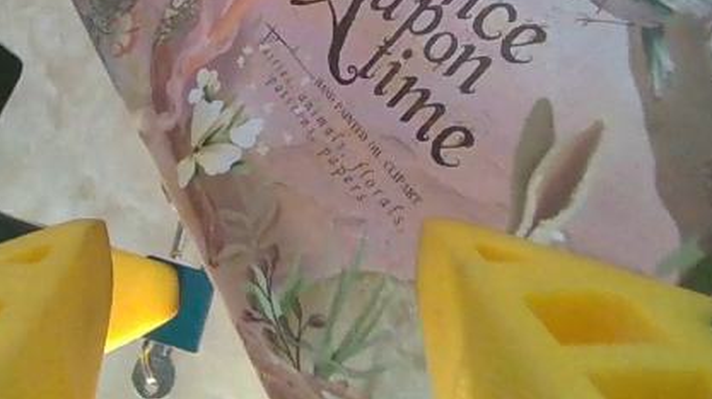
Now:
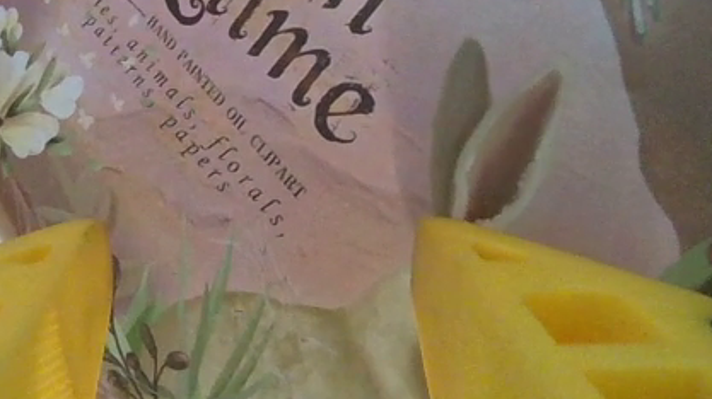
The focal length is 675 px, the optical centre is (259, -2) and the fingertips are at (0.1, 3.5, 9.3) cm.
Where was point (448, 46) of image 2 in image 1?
[528, 103]
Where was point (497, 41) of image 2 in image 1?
[561, 100]
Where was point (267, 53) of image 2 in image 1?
[400, 105]
